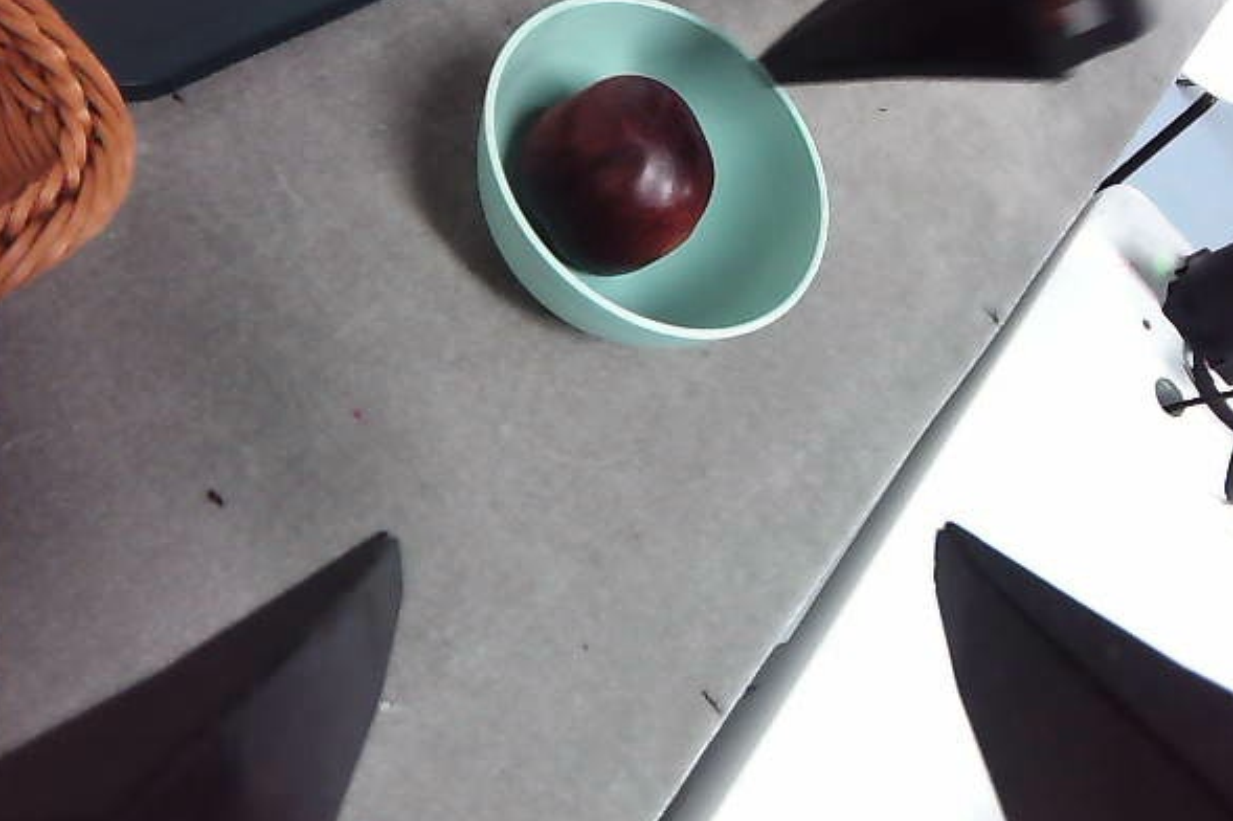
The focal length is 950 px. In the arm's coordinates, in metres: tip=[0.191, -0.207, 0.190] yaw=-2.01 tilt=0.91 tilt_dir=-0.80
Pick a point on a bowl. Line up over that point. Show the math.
Bowl: at (771, 252)
Where the gripper would land: (417, 694)
Gap right in the image ~ 0.099 m
Gap up in the image ~ 0.146 m
Image right, in the arm's axes = (cos(yaw), sin(yaw)) = (cos(-2.01), sin(-2.01)) = (-0.425, -0.905)
Image up, in the arm's axes = (-sin(yaw), cos(yaw)) = (0.905, -0.425)
Move = gap right * image right + gap up * image up = 0.099 * (-0.425, -0.905) + 0.146 * (0.905, -0.425) = (0.090, -0.152) m
Goal = tip + move = (0.191, -0.207) + (0.090, -0.152) = (0.281, -0.359) m
Distance to move = sqrt(0.090**2 + (-0.152)**2) = 0.177 m
Already lined up (within 0.02 m)? 0.177 >= 0.02, so no
